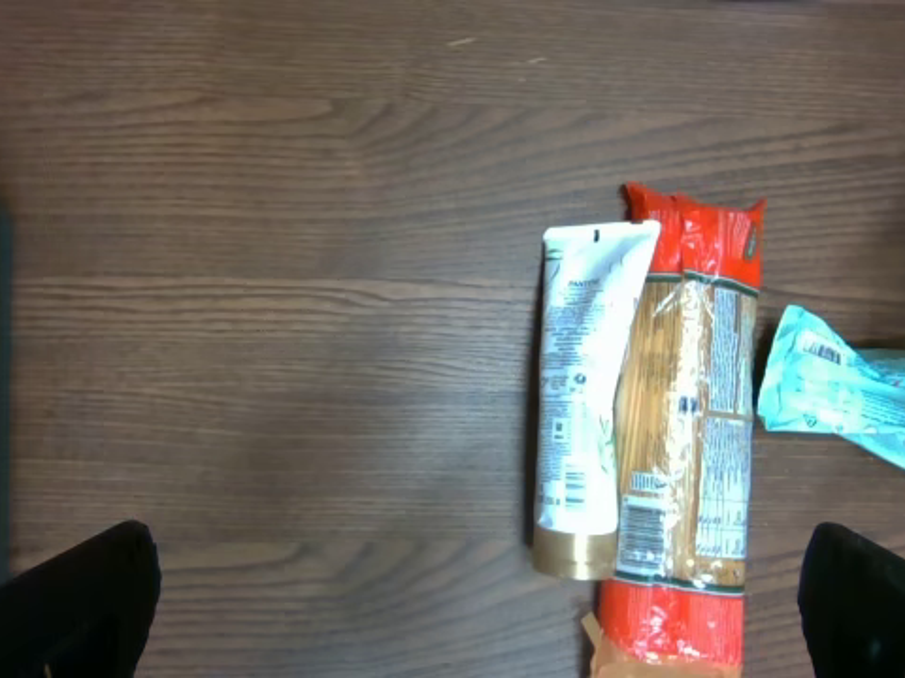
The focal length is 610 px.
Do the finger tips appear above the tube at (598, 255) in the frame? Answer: no
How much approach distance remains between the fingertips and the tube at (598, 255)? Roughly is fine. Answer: 0.29 m
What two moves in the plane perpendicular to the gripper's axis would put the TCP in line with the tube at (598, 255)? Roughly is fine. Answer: 0.08 m to the right, 0.05 m down
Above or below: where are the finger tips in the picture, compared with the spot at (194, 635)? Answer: above
